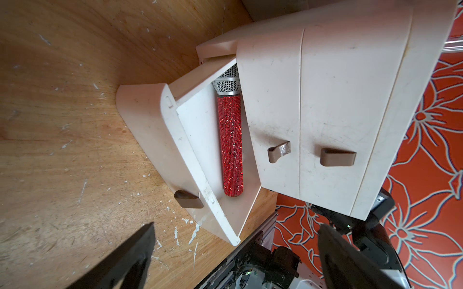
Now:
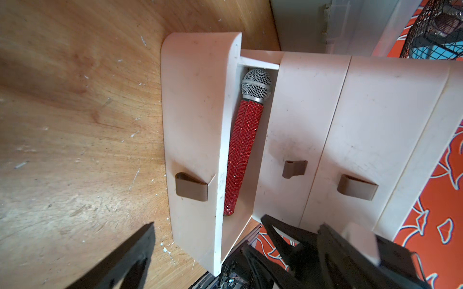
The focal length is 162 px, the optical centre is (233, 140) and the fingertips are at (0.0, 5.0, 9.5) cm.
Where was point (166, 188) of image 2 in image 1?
[132, 194]
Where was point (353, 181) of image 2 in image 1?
[331, 154]
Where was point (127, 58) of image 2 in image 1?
[28, 62]
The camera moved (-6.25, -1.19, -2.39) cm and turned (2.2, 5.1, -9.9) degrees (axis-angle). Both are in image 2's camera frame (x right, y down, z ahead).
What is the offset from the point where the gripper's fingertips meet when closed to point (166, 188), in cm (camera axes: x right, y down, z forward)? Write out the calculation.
Same point in image 1: (132, 194)
Lens distortion: small
Corrected for the turn = (132, 194) rotated by (-2.2, -5.1, 9.9) degrees = (100, 184)
Disparity in x = 100 - 166 = -66 px
Pixels from centre = 100 - 233 = -133 px
Depth = (focal length * move right - pixels from centre * move ahead) / disparity = (162 * (-6.25) - (-133) * (-2.39)) / (-66) = (-1012.5 - 317.87) / (-66) = -1330.37 / (-66) = 20.2 cm
Right of the camera: about -8.3 cm
Down from the camera: about 5.6 cm
From the fingertips = (right, down, depth) - fingertips = (-8.3, 5.6, 20.2) - (0.0, 5.0, 9.5) = (-8.3, 0.6, 10.7) cm
Between the fingers? no
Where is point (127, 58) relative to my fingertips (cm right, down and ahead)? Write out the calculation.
Same point in image 1: (28, 62)
Lens distortion: small
Corrected for the turn = (28, 62) rotated by (-2.2, -5.1, 9.9) degrees = (10, 22)
Disparity in x = 10 - 127 = -117 px
Pixels from centre = 10 - 233 = -223 px
Depth = (focal length * move right - pixels from centre * move ahead) / disparity = (162 * (-6.25) - (-223) * (-2.39)) / (-117) = (-1012.5 - 532.97) / (-117) = -1545.47 / (-117) = 13.2 cm
Right of the camera: about -8.6 cm
Down from the camera: about -6.3 cm
From the fingertips = (right, down, depth) - fingertips = (-8.6, -6.3, 13.2) - (0.0, 5.0, 9.5) = (-8.6, -11.3, 3.7) cm
Between the fingers? no
